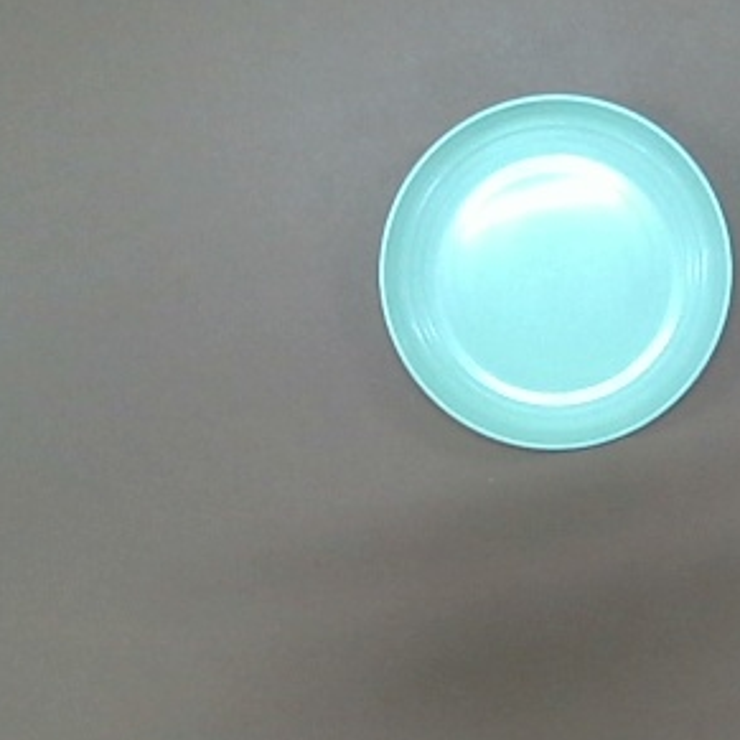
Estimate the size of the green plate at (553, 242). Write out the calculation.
True span ≈ 19.8 cm
Edge pixels: (555, 95), (555, 448)
Span in pixels = 448 − 95 = 353 px
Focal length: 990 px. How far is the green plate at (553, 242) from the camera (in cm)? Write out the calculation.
Distance from the camera = focal length × true span / span in pixels = 990 × 19.8 / 353 = 55.5 cm
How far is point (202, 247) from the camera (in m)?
0.577
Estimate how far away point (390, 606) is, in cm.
60.5
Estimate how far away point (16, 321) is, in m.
0.584
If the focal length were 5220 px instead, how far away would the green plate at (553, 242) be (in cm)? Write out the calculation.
Distance from the camera = focal length × true span / span in pixels = 5220 × 19.8 / 353 = 292.8 cm
